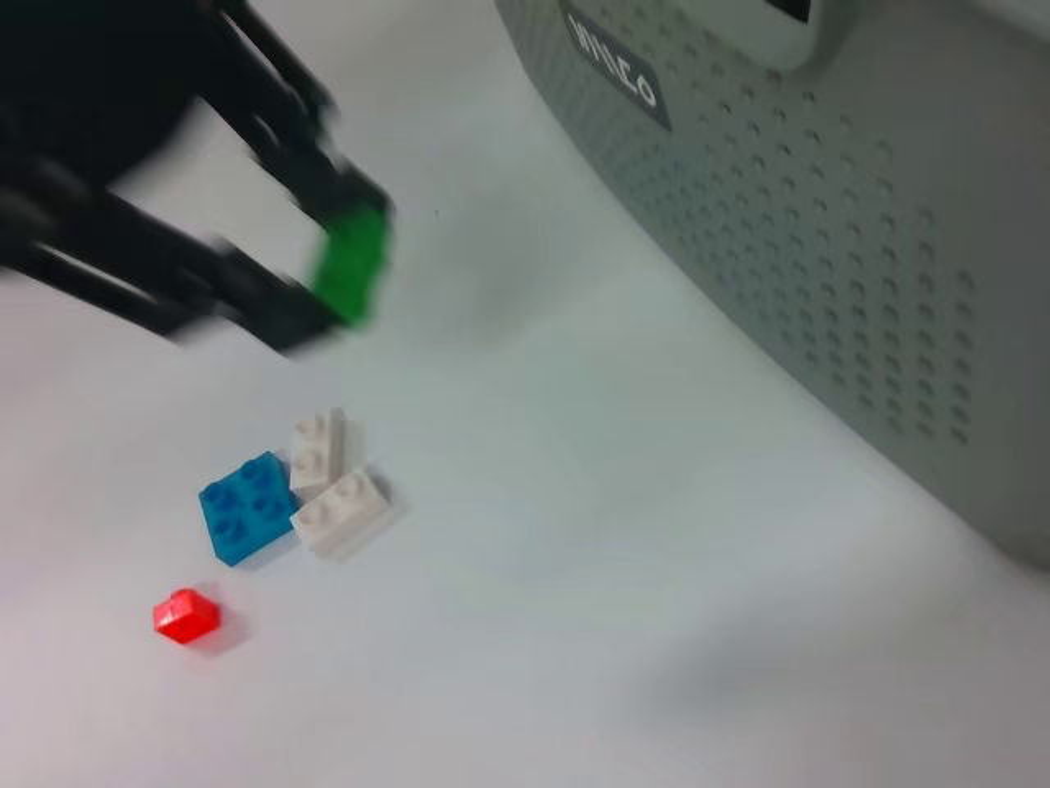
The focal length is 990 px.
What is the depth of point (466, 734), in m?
0.301
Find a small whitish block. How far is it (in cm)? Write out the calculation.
Position in the image: (351, 504)
Opposite edges: (302, 541), (375, 487)
Size in the image = √((375 − 302)² + (541 − 487)²) = 91 px
Actual size ≈ 3.1 cm
Distance from the camera = focal length × actual size ÷ size in the image = 990 × 3.1 ÷ 91 = 33.7 cm
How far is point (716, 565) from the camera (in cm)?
30.0
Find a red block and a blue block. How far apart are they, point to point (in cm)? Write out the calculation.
Red block: pixel (187, 616), depth ≈ 33.9 cm
Blue block: pixel (250, 508), depth ≈ 35.8 cm
Offset in the image plane ≈ 3.8 cm
Depth offset = 35.8 − 33.9 = 1.9 cm
Total distance = √(offset in the image plane² + depth offset²) = √(3.8² + 1.9²) = 4.2 cm
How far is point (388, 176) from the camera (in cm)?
44.0
